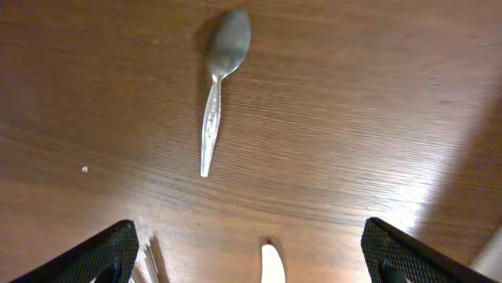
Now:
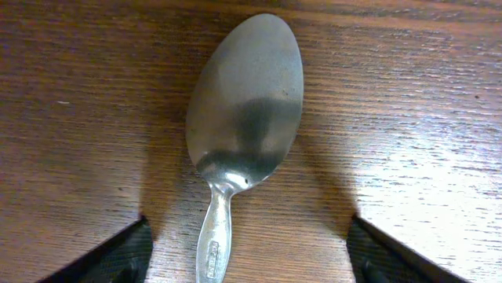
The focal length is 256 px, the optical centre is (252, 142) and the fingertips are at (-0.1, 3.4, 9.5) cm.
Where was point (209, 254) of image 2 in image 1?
[209, 120]
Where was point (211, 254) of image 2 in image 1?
[210, 120]
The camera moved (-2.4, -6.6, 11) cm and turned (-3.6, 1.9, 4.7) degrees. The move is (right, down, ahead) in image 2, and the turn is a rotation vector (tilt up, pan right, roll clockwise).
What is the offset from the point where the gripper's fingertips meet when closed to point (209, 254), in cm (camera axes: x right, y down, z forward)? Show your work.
In image 1: (209, 120)
Lens distortion: small
Corrected for the turn = (209, 120) rotated by (3.6, -1.9, -4.7) degrees = (198, 108)
Shift in y = 108 - 254 = -146 px
Pixels from centre = 108 - 142 = -34 px
Depth = (focal length * move down - pixels from centre * move ahead) / shift = (256 * (-6.6) - (-34) * 11) / (-146) = (-1689.6 - (-374)) / (-146) = -1315.6 / (-146) = 9.0 cm
Right of the camera = (x - centre x) * depth / focal length = (209 - 252) * 9.0 / 256 = -1.5 cm
Down from the camera = (y - centre y) * depth / focal length = (254 - 142) * 9.0 / 256 = 3.9 cm
Offset = (right, down, depth) - fingertips = (-1.5, 3.9, 9.0) - (-0.1, 3.4, 9.5) = (-1.4, 0.5, -0.5) cm
Would closing now pinch that exact spot? yes
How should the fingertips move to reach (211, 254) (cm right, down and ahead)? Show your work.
In image 1: (210, 120)
Lens distortion: small
Corrected for the turn = (210, 120) rotated by (3.6, -1.9, -4.7) degrees = (199, 107)
Shift in y = 107 - 254 = -147 px
Pixels from centre = 107 - 142 = -35 px
Depth = (focal length * move down - pixels from centre * move ahead) / shift = (256 * (-6.6) - (-35) * 11) / (-147) = (-1689.6 - (-385)) / (-147) = -1304.6 / (-147) = 8.9 cm
Right of the camera = (x - centre x) * depth / focal length = (211 - 252) * 8.9 / 256 = -1.4 cm
Down from the camera = (y - centre y) * depth / focal length = (254 - 142) * 8.9 / 256 = 3.9 cm
Offset = (right, down, depth) - fingertips = (-1.4, 3.9, 8.9) - (-0.1, 3.4, 9.5) = (-1.3, 0.5, -0.6) cm
Would closing now pinch that exact spot? yes
